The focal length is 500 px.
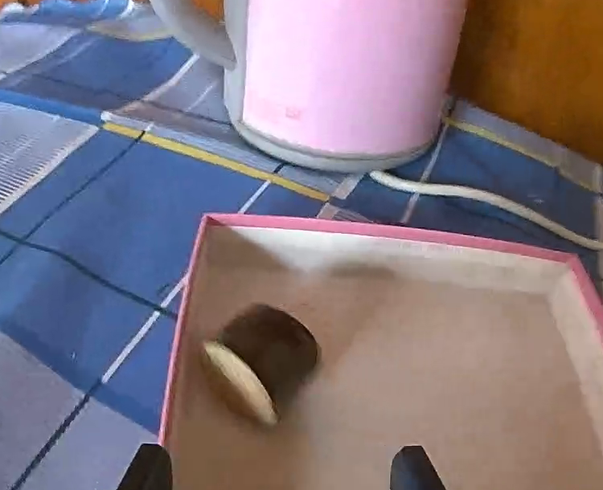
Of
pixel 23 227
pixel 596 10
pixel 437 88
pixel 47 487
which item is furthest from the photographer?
pixel 596 10

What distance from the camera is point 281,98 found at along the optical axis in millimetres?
279

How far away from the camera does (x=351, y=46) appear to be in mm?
252

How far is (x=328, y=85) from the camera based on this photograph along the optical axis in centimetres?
26.7

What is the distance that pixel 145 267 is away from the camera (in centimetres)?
23.1

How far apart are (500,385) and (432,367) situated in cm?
3.3

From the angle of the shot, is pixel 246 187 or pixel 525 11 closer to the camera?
pixel 246 187

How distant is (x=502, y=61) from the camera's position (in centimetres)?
40.0

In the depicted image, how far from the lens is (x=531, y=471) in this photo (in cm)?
17.2

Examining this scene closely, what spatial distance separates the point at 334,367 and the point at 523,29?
1.153 ft

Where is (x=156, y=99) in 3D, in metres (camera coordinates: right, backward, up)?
(-0.107, -0.352, 0.113)

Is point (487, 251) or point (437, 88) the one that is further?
point (437, 88)

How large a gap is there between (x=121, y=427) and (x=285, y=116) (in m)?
0.19

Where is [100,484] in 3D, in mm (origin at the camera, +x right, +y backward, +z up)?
(-72, -151, -84)

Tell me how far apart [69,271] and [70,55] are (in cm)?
29.4

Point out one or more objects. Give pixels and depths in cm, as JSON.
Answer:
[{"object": "pink-edged box", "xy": [444, 381], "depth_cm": 20.0}]

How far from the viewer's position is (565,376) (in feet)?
0.69

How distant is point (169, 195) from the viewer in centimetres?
27.2
